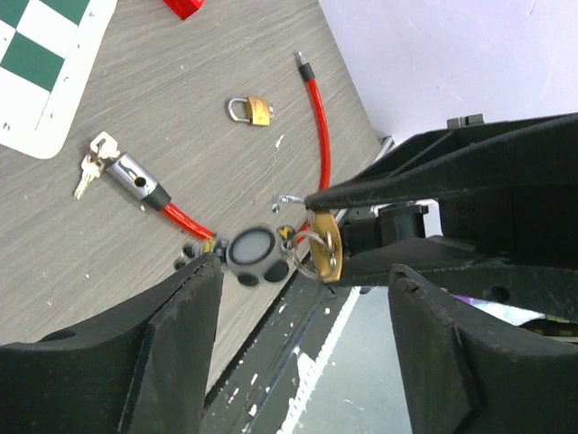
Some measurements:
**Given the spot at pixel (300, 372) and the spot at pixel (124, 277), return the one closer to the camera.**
The spot at pixel (124, 277).

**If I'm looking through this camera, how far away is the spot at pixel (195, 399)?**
About 115 millimetres.

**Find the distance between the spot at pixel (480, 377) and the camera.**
About 67 millimetres.

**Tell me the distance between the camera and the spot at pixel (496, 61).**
About 660 millimetres.

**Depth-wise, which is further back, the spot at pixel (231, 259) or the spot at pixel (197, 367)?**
The spot at pixel (231, 259).

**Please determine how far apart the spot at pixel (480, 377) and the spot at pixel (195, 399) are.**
About 81 millimetres.

